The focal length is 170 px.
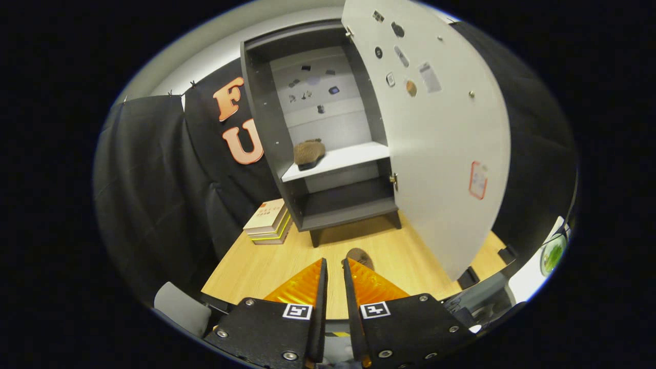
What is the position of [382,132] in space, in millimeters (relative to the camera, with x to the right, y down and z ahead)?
(173, -231, 531)

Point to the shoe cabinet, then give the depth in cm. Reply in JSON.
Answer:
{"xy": [266, 133], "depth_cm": 41.8}

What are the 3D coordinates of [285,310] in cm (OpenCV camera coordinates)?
(-2.5, 7.2, 6.4)

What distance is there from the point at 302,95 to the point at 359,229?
666 mm

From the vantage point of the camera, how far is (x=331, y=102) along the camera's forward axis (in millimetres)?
614

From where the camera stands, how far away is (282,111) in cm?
61.2

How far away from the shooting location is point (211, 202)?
89.8 cm

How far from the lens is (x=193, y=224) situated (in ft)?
2.452

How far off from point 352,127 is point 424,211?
50.9cm

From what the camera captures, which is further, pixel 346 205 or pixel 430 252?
pixel 346 205

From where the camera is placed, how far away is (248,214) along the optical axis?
1036 mm

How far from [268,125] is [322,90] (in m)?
0.339

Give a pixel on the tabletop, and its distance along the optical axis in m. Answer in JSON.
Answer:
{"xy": [246, 266], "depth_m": 0.491}

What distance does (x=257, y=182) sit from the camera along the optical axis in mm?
943

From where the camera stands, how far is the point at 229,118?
76.9 cm

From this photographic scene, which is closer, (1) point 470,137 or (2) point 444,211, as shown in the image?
(1) point 470,137

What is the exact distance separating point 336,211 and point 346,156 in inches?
8.15

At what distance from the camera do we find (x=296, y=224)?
499 millimetres

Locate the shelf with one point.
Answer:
(353, 154)

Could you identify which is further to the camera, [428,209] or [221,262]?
[221,262]
